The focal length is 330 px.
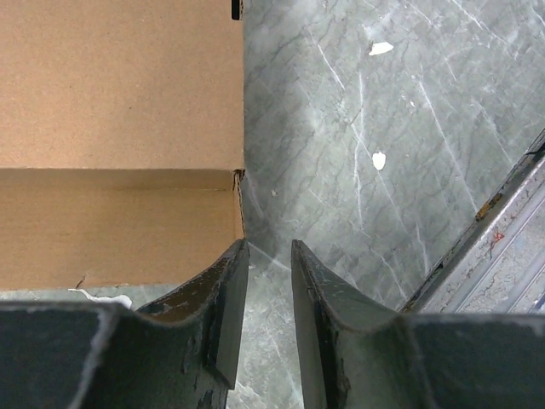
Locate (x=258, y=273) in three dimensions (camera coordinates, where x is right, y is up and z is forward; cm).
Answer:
(-0.8, -3.9, 19.5)

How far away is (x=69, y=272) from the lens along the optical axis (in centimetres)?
16.4

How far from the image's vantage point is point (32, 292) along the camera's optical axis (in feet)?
0.573

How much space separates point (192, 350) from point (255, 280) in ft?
0.430

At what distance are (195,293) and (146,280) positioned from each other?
0.307 feet

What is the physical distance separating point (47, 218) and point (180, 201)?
0.065m

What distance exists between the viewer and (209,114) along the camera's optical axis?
5.17 inches

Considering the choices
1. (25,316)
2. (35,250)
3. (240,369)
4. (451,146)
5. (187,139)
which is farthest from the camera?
(451,146)

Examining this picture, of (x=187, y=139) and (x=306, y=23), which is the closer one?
(x=187, y=139)

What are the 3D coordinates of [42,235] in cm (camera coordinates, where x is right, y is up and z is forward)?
(-11.4, -1.4, 16.4)

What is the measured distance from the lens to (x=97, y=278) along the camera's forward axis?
0.166m

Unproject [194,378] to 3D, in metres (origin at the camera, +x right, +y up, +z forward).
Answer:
(-0.016, -0.036, 0.068)

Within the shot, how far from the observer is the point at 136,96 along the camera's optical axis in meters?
0.128

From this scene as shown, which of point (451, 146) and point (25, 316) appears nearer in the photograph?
point (25, 316)

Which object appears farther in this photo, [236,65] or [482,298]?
[482,298]

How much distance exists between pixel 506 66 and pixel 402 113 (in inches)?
3.28

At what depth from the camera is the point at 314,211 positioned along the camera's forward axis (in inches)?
7.88

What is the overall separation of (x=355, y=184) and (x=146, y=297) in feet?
0.455

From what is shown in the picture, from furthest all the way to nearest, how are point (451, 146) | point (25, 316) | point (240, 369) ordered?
point (451, 146) > point (240, 369) > point (25, 316)

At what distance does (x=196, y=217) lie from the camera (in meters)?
0.175

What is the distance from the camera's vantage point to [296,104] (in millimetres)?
200

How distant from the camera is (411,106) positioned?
0.210m

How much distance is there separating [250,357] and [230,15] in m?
0.175
